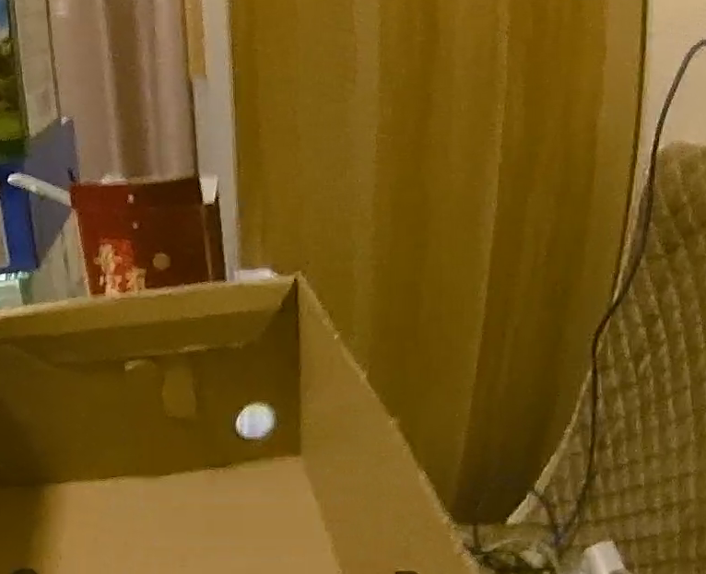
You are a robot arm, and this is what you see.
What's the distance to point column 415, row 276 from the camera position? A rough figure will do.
The depth is 0.79 m.
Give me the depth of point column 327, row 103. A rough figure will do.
0.70 m, roughly.
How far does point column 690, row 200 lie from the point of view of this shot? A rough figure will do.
0.65 m or so.
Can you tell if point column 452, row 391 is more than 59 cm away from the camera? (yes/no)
Yes
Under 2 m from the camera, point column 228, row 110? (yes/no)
Yes
